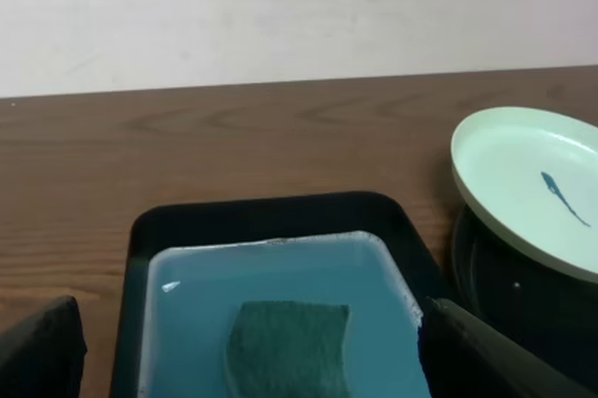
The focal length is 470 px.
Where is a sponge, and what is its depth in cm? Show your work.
Pixel: (285, 351)
Edge pixels: (226, 357), (342, 357)
Span in pixels = 342 - 226 = 116 px
True span ≈ 6.1 cm
Depth = focal length · true span / span in pixels = 470 · 6.1 / 116 = 24.7 cm
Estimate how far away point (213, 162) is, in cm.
45.7
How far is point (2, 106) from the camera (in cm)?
56.3
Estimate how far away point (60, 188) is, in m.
0.419
